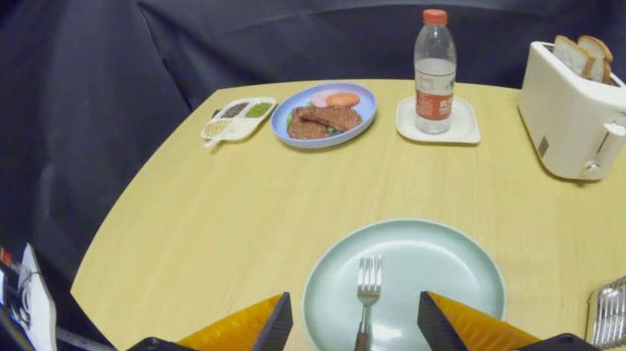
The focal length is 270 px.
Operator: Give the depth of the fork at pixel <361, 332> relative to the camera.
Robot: 20.6 centimeters
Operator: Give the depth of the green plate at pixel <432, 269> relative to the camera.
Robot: 24.8 centimeters
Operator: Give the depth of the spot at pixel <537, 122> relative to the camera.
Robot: 30.5 centimeters
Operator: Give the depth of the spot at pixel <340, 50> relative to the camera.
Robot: 64.8 centimeters
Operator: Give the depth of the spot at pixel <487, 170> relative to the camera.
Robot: 32.6 centimeters
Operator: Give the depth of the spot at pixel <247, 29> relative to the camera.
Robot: 66.0 centimeters
